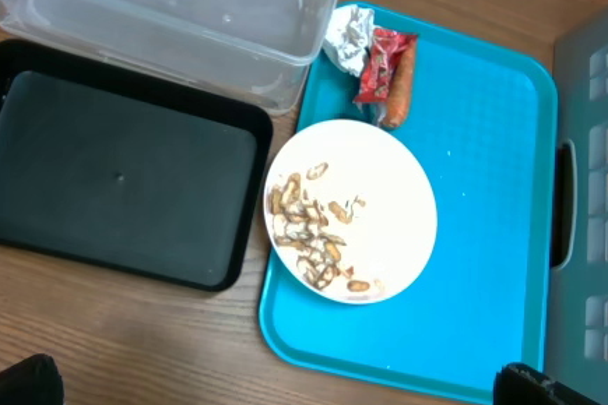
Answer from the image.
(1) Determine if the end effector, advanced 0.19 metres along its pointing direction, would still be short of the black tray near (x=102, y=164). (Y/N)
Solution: Y
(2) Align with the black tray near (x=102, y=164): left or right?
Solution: Left, that's it.
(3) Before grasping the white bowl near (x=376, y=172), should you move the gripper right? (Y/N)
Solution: Y
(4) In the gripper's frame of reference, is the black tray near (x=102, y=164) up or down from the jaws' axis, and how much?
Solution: Move 0.07 metres down.
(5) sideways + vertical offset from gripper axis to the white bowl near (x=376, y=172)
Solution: The gripper should go 0.10 metres right and 0.09 metres down.
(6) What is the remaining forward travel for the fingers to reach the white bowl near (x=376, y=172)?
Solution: 0.38 metres forward.
